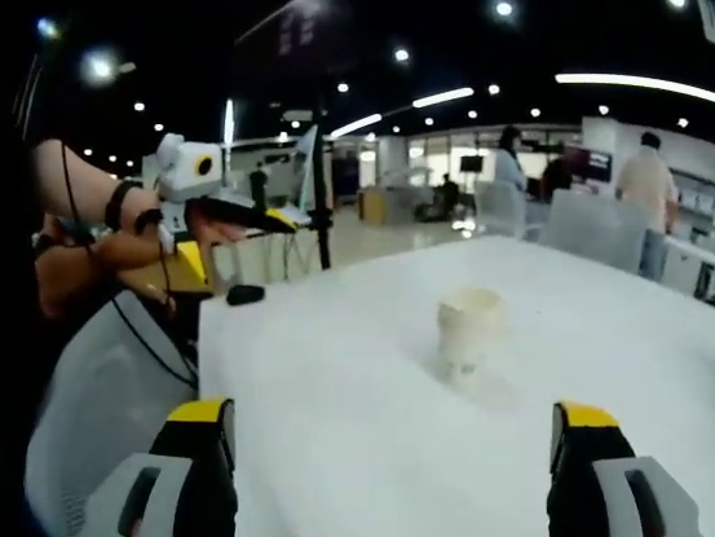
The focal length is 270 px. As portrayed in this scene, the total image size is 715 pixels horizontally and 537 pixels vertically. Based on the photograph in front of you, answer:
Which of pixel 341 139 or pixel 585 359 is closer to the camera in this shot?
pixel 585 359

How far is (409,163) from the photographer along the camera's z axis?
5906mm

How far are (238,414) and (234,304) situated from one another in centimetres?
34.3

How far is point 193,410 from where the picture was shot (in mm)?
84

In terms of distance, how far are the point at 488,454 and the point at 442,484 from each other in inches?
2.29

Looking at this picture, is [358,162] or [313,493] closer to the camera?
[313,493]

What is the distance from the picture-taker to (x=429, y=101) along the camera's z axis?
4211 millimetres

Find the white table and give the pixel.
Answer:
(351, 422)

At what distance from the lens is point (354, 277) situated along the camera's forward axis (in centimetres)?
70.9

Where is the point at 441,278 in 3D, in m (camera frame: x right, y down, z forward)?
(0.210, 0.025, 0.666)

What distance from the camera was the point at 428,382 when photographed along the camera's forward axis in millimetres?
322

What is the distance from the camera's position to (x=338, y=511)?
0.164 metres

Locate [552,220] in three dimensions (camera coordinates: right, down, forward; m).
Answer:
(0.804, -0.215, 0.923)

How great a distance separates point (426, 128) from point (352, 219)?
2.739 meters

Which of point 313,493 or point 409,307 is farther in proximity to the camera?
point 409,307

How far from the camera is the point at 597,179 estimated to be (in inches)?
75.78

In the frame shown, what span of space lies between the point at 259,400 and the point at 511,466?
0.300 m

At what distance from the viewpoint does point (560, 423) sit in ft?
0.229
